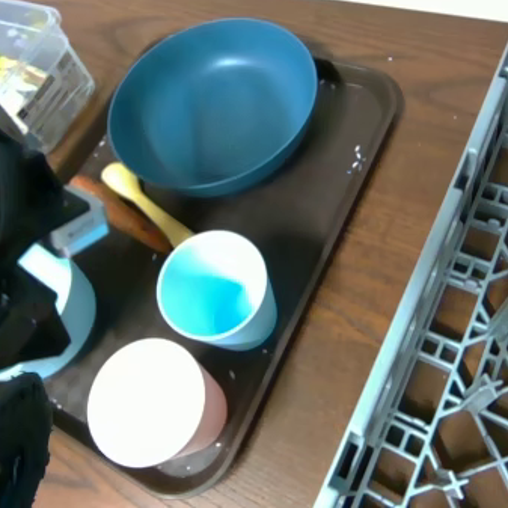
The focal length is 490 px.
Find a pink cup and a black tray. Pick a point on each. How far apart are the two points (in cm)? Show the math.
Pink cup: at (156, 400), depth ≈ 30.5 cm
Black tray: at (290, 213), depth ≈ 43.7 cm
Offset in the image plane ≈ 15.0 cm
Depth offset = 43.7 - 30.5 = 13.2 cm
Distance = sqrt(offset in the image plane^2 + depth offset^2) = sqrt(15.0^2 + 13.2^2) = 20.0 cm
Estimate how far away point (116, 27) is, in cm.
60.6
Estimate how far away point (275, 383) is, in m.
0.377
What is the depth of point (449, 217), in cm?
29.9
